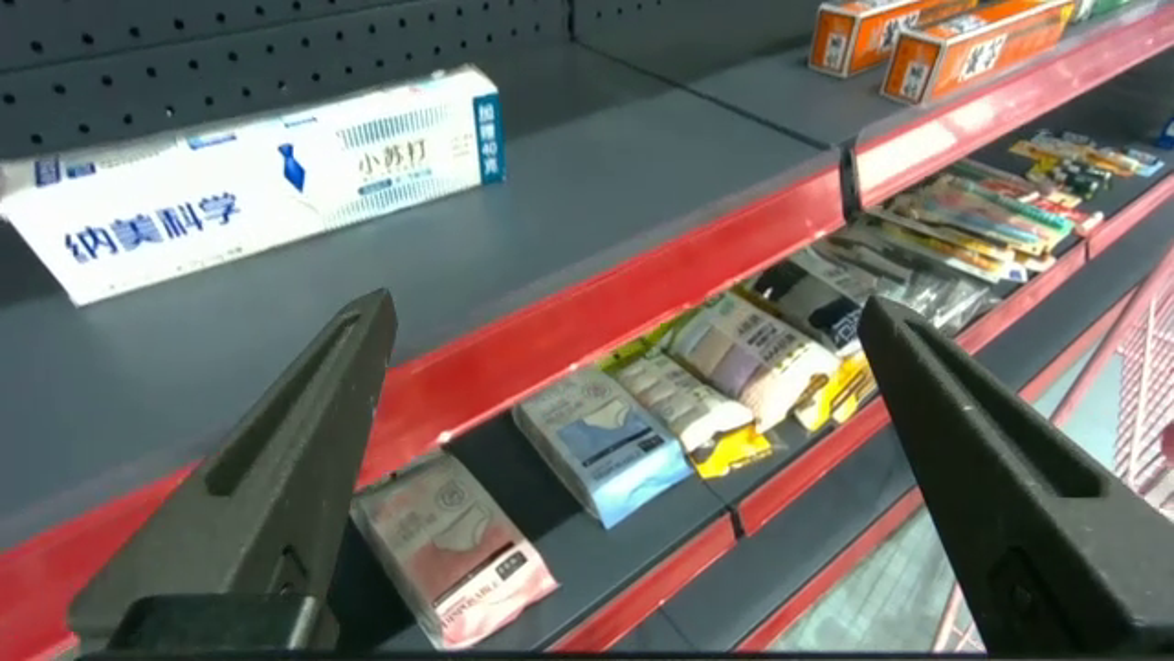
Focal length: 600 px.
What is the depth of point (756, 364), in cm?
74.6
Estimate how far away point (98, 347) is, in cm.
26.5
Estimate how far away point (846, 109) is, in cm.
42.1
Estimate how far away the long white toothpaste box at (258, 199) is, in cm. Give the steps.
Real size ≈ 6.3 cm
Opposite edges: (242, 120), (268, 247)
Size in pixels = √((268 - 242)² + (247 - 120)²) = 130 px
Distance from the camera = focal length × real size / size in pixels = 600 × 6.3 / 130 = 29.1 cm
